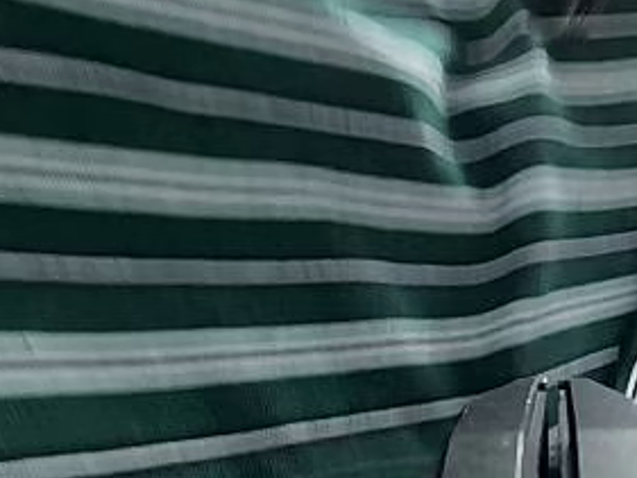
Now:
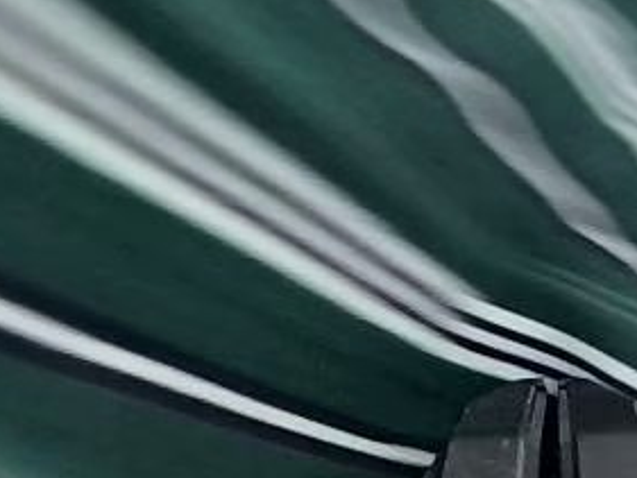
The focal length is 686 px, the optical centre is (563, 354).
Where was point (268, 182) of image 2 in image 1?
out of view
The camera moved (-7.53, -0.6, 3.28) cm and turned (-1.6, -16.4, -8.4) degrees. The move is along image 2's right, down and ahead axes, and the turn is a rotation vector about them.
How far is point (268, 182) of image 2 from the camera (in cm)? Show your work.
Same point in image 1: out of view, so can't triangulate
Depth ≈ 9.1 cm
